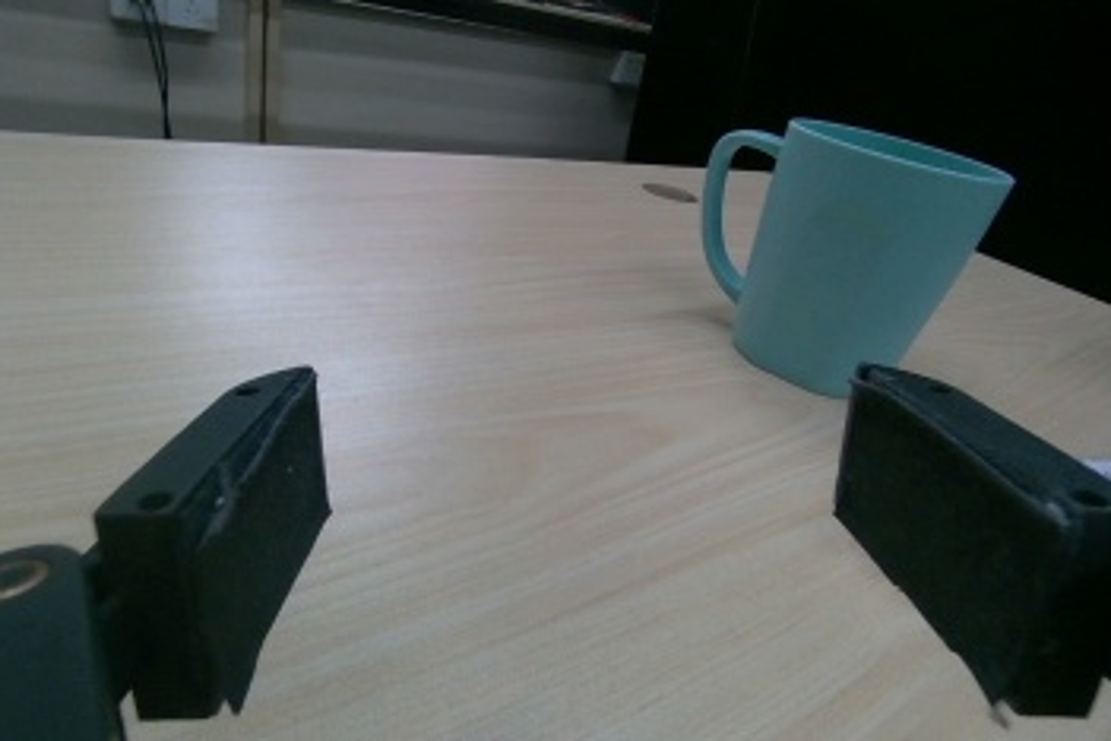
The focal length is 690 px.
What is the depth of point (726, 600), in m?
0.185
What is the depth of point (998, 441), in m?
0.078
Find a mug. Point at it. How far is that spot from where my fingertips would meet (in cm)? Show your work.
Where the fingertips would meet: at (574, 406), depth ≈ 11.4 cm
Mug: at (846, 258), depth ≈ 27.0 cm
Ahead = object depth − fingertip depth = 27.0 − 11.4 = 15.6 cm
Right of the fingertips ≈ 12.1 cm
Down from the fingertips ≈ -4.8 cm
Distance = √(ahead² + right² + down²) = √(15.6² + 12.1² + (-4.8)²) = 20.3 cm
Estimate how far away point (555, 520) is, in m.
0.199
